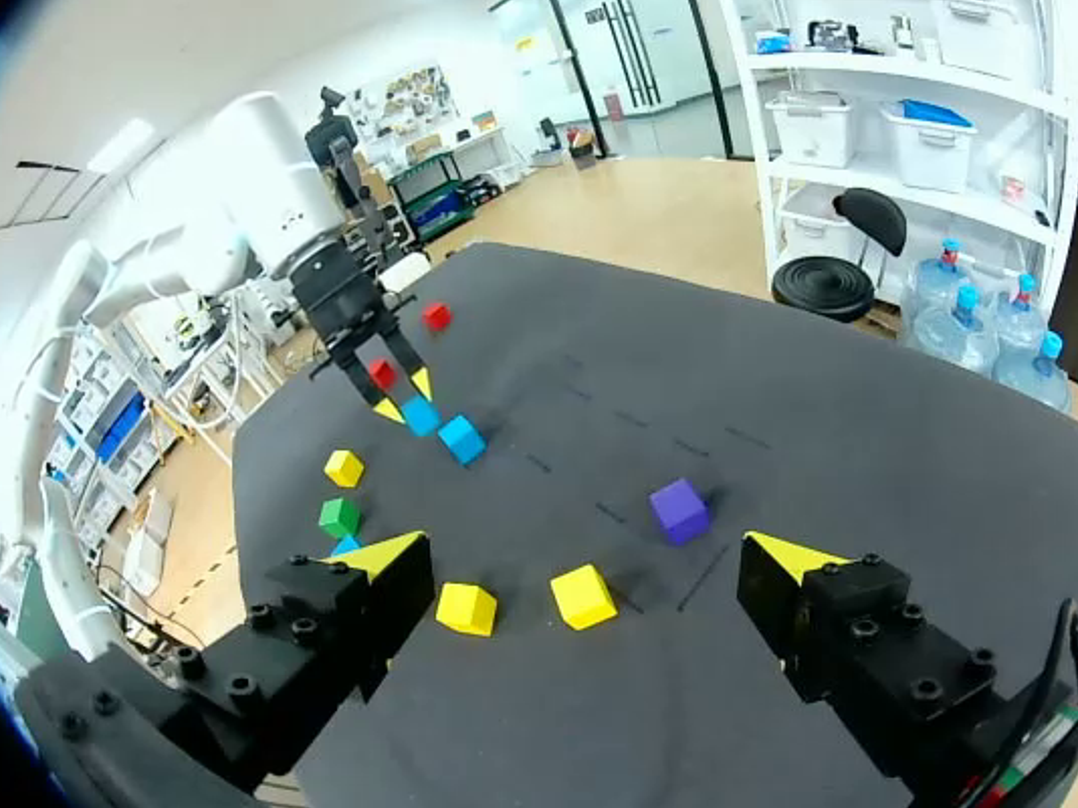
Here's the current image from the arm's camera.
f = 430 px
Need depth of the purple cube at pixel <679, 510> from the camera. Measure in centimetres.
approx. 27.2 centimetres
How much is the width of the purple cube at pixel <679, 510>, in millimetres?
approx. 32 millimetres
